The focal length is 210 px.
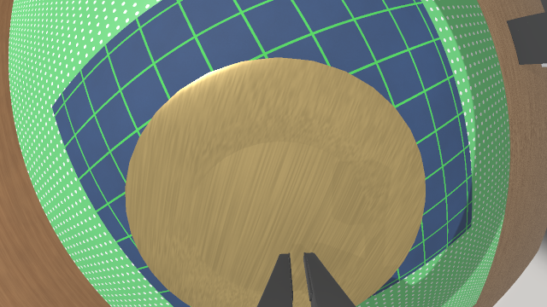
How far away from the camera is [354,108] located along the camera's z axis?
0.365ft

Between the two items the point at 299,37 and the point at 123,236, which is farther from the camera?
the point at 123,236

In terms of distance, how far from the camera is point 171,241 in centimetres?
12.8

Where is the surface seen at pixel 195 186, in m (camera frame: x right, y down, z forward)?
(-0.049, 0.021, 0.125)

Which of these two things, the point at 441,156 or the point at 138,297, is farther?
the point at 138,297

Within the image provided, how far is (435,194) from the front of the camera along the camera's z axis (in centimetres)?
13.9

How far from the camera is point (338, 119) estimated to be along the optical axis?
114 millimetres

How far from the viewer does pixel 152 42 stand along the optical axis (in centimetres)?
10.9

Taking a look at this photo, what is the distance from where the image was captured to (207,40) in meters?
0.112

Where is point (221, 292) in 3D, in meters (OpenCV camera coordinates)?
(-0.042, 0.113, 0.140)

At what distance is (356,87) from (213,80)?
0.079 metres

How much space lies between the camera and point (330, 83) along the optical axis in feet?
0.351

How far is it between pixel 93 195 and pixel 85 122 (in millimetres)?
62

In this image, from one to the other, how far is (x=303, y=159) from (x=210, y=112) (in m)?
0.061

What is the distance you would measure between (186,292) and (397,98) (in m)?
0.217

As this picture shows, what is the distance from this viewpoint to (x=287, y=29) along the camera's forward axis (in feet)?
0.368

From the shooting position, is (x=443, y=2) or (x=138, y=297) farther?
(x=138, y=297)

